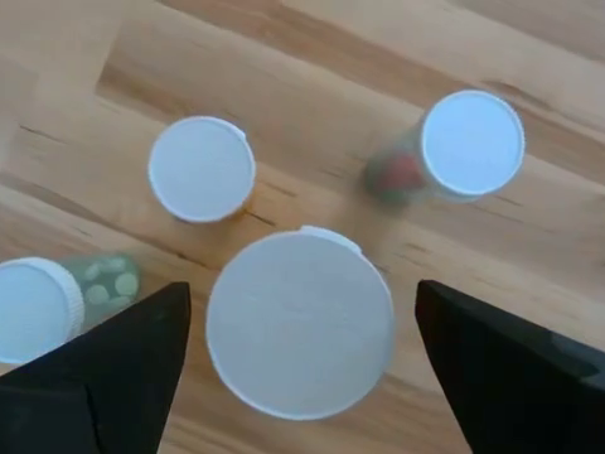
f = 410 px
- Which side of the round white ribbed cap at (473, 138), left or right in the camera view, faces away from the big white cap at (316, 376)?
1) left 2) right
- 2
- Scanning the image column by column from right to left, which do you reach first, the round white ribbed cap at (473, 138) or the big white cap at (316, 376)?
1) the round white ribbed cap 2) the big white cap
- 1
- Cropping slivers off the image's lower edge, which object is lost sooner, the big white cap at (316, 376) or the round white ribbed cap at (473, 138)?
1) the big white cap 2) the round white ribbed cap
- 1
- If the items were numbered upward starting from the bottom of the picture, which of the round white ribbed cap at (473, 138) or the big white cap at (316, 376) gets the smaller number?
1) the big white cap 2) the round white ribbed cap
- 1
